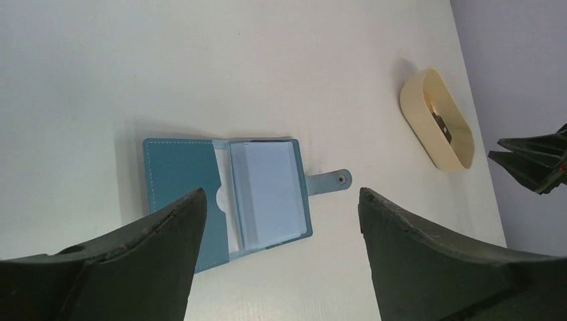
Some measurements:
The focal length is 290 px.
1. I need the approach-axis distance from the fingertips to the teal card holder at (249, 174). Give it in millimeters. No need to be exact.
79mm in the pointing direction.
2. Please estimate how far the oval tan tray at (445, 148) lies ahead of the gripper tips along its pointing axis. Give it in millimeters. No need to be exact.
The oval tan tray: 235mm.
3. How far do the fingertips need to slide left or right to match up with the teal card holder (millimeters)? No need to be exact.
Something like 31mm to the left.
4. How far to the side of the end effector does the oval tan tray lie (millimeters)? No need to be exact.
It comes to 268mm to the right.
